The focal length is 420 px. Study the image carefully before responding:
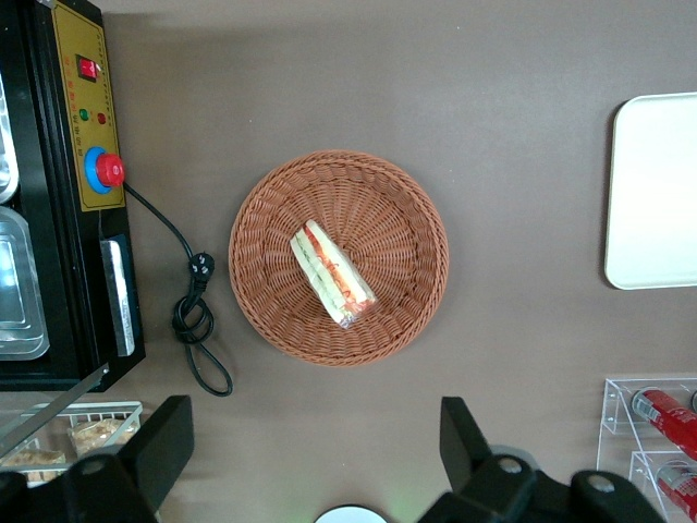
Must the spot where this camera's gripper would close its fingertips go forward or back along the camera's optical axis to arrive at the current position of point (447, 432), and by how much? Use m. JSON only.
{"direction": "back", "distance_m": 0.028}

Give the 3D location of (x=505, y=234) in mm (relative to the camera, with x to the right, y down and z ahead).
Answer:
(221, -47, 604)

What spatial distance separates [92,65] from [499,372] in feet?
2.275

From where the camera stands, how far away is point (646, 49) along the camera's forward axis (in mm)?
548

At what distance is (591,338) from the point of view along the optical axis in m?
0.635

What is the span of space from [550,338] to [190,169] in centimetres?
58.4

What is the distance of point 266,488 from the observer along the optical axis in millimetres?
704

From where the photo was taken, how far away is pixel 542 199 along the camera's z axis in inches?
23.32

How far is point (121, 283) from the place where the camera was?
530 millimetres

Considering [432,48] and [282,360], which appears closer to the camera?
[432,48]

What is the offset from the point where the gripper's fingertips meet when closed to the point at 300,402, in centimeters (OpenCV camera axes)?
(-6.9, 16.2, 50.5)

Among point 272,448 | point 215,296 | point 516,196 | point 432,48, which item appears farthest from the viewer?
point 272,448

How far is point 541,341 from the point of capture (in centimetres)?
63.8

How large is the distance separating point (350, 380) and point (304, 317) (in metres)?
0.128

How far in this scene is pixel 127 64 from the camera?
565 millimetres

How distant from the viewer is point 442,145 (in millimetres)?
579

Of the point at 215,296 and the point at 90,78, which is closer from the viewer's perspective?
the point at 90,78

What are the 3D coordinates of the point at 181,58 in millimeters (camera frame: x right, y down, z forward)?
(-228, -280, 563)

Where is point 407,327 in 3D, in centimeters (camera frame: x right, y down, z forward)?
(7.8, 8.3, 58.6)

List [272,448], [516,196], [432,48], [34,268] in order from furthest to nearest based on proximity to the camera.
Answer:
[272,448] > [516,196] > [432,48] > [34,268]

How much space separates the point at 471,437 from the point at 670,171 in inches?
25.14

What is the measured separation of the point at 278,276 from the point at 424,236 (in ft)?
0.702

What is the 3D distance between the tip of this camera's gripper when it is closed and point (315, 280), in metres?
0.373

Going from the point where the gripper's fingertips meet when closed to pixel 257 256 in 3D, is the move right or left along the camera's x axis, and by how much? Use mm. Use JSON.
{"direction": "left", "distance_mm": 120}

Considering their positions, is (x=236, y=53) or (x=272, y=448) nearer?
(x=236, y=53)

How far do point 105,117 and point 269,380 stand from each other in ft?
1.424

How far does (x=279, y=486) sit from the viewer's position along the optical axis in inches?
27.65
